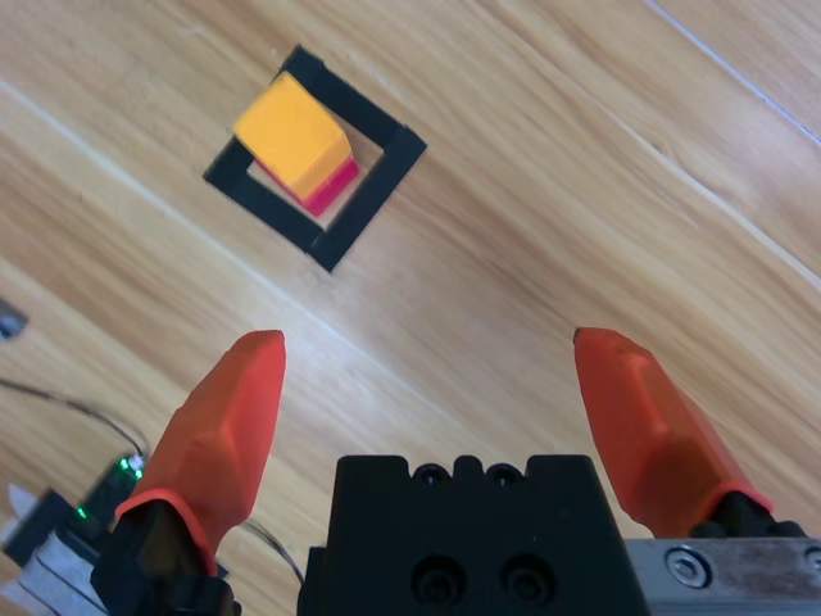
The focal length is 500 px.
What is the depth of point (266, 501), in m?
0.335
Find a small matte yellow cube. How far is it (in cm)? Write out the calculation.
Position in the image: (286, 128)
Endpoints: (256, 100), (332, 175)
Apparent size = √((332 − 256)² + (175 − 100)²) = 107 px
Actual size ≈ 5.1 cm
Distance = focal length × actual size ÷ apparent size = 500 × 5.1 ÷ 107 = 23.8 cm
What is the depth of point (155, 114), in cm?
31.4
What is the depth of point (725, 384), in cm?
33.1
